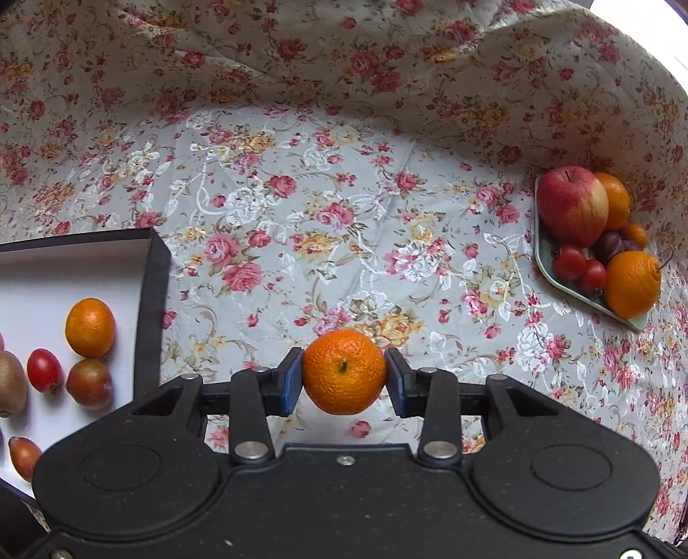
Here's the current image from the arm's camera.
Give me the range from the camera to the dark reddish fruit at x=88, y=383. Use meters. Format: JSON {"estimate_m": 0.153}
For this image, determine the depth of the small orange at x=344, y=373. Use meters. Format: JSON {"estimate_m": 0.129}
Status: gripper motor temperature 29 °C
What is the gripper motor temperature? The gripper motor temperature is 29 °C.
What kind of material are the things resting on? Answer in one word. Cloth
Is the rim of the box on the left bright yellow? No, it's black.
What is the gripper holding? An orange citrus fruit
